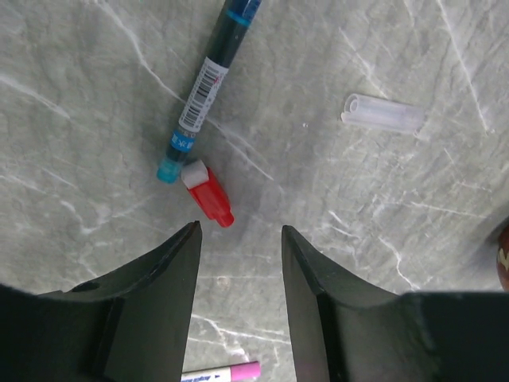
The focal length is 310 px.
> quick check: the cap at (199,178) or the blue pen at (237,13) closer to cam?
blue pen
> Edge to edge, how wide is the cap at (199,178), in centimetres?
1.5
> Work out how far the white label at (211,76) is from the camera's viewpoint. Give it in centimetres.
12.0
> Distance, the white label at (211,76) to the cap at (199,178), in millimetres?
48
